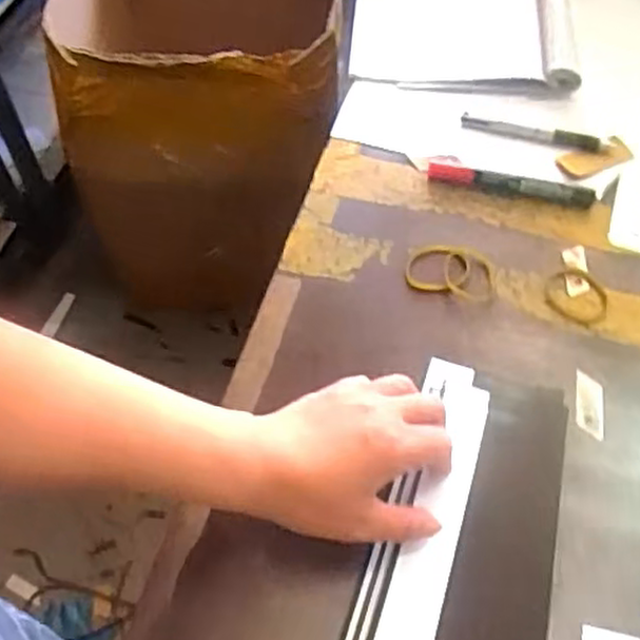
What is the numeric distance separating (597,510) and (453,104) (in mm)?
389

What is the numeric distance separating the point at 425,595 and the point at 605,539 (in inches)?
4.71

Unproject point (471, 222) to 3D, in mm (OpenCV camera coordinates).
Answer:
(125, -80, 622)

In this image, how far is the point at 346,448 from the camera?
1.400 ft

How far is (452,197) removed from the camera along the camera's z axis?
0.639 metres

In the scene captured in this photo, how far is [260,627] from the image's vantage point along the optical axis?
46.2 centimetres

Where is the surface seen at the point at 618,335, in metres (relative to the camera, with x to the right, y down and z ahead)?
(0.222, 0.012, 0.561)

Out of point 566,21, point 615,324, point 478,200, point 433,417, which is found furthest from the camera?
point 566,21

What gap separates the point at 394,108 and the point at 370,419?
1.188 feet

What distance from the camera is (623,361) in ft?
1.792

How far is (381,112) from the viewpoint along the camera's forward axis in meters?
0.695

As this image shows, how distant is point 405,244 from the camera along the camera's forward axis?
1.991ft

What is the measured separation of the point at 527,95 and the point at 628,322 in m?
0.256

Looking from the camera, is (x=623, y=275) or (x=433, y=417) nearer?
(x=433, y=417)

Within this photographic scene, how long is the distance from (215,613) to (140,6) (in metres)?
1.404

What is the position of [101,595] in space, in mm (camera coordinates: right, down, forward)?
(-344, 435, 1215)

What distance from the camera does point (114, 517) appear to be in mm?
1303

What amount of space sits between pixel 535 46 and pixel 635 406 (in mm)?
513

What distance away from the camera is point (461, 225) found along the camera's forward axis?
62.2 cm

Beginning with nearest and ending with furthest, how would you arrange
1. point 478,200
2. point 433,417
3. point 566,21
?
1. point 433,417
2. point 478,200
3. point 566,21

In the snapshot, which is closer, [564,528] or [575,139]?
[564,528]

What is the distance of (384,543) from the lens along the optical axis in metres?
0.459

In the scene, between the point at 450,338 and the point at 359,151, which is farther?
the point at 359,151
